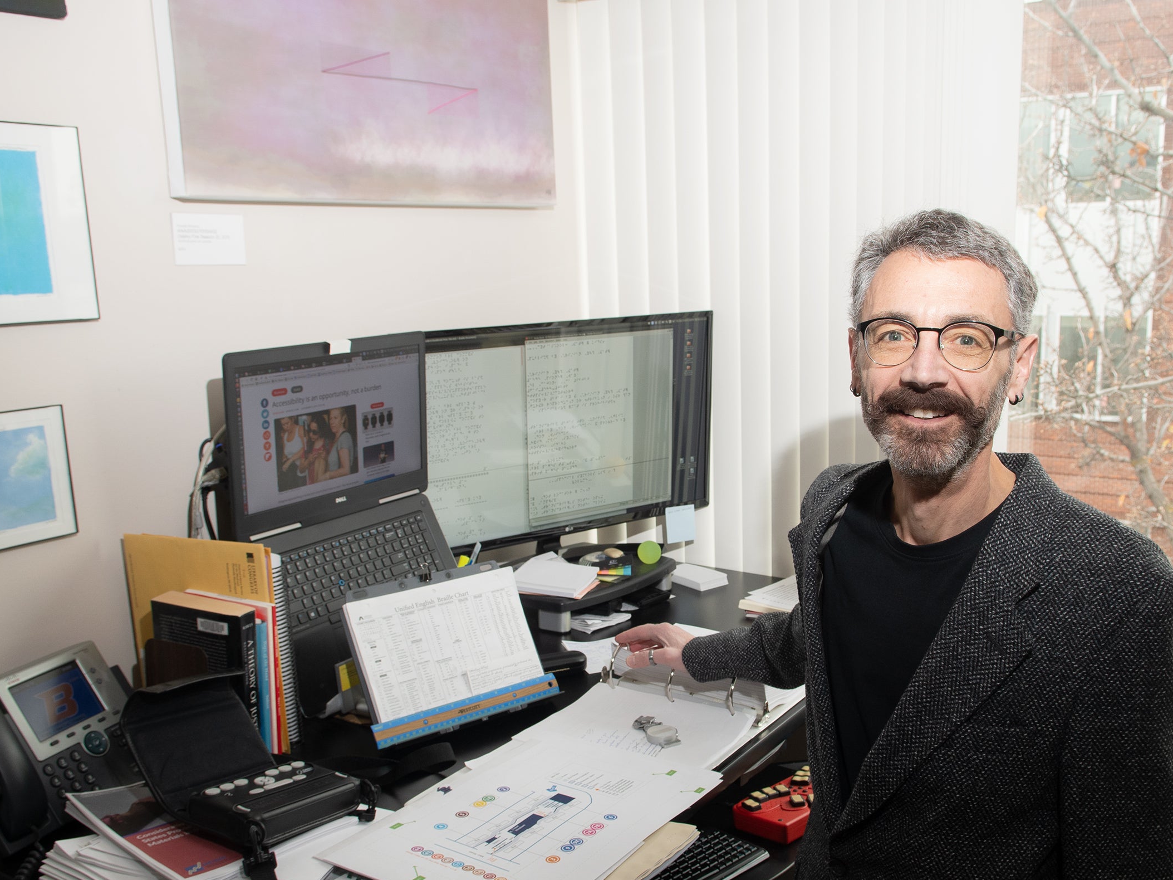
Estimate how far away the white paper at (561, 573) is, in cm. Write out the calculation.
Edges: (514, 572), (598, 581)
True size ≈ 16.3 cm
Apparent size = √((598 − 514)² + (581 − 572)²) = 84 px
Focal length ≈ 1010 px
Depth = focal length × true size ÷ apparent size = 1010 × 16.3 ÷ 84 = 196.0 cm
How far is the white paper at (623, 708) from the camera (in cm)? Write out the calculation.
Edges: (516, 737), (753, 715)
True size ≈ 34.7 cm
Apparent size = √((753 − 516)² + (737 − 715)²) = 238 px
Depth = focal length × true size ÷ apparent size = 1010 × 34.7 ÷ 238 = 147.3 cm
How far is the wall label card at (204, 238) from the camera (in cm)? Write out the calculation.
Edges: (172, 238), (244, 238)
True size ≈ 12.2 cm
Apparent size = 244 − 172 = 72 px
Depth = focal length × true size ÷ apparent size = 1010 × 12.2 ÷ 72 = 171.1 cm
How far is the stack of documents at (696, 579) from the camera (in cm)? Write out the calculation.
Edges: (673, 571), (726, 585)
True size ≈ 12.1 cm
Apparent size = √((726 − 673)² + (585 − 571)²) = 55 px
Depth = focal length × true size ÷ apparent size = 1010 × 12.1 ÷ 55 = 222.2 cm
